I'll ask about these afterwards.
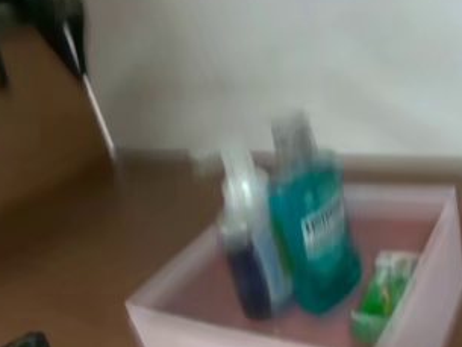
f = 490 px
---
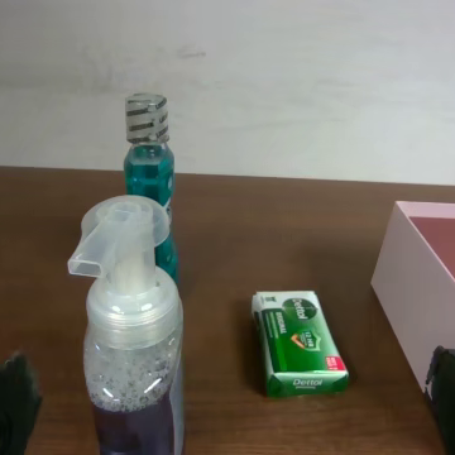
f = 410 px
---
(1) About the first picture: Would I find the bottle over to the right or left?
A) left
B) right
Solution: B)
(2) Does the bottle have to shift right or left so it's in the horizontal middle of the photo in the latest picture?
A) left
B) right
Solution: B)
